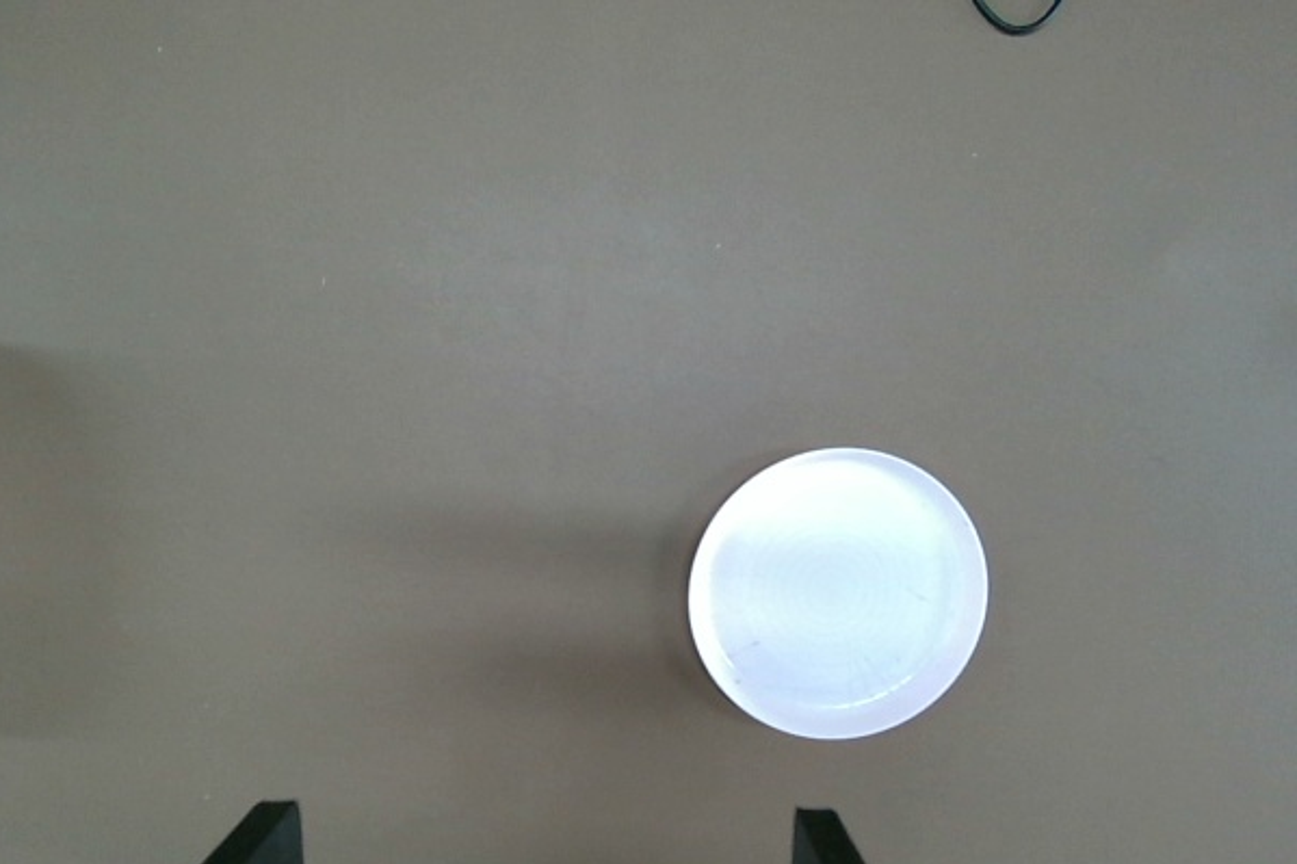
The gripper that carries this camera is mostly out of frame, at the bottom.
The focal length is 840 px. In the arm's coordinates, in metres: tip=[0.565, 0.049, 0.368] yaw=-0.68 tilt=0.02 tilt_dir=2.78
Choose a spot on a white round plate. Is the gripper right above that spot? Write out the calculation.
White round plate: at (836, 572)
Where the gripper would land: (599, 546)
Gap right in the picture ~ 0.149 m
Gap up in the picture ~ -0.017 m
Picture right, in the arm's axes = (cos(yaw), sin(yaw)) = (cos(-0.68), sin(-0.68)) = (0.778, -0.629)
Picture up, in the arm's axes = (-sin(yaw), cos(yaw)) = (0.629, 0.778)
Move = gap right * picture right + gap up * picture up = 0.149 * (0.778, -0.629) + (-0.017) * (0.629, 0.778) = (0.105, -0.107) m
Goal = tip + move = (0.565, 0.049) + (0.105, -0.107) = (0.670, -0.058) m
Distance to move = sqrt(0.105**2 + (-0.107)**2) = 0.150 m
Lined up (within 0.02 m)? 0.150 >= 0.02, so no
